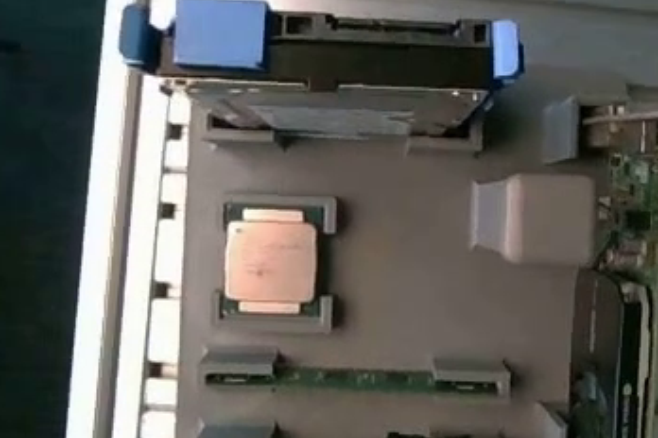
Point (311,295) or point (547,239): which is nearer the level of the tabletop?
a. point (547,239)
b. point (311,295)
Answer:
b. point (311,295)
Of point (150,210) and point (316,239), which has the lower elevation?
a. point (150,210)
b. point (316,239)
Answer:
a. point (150,210)
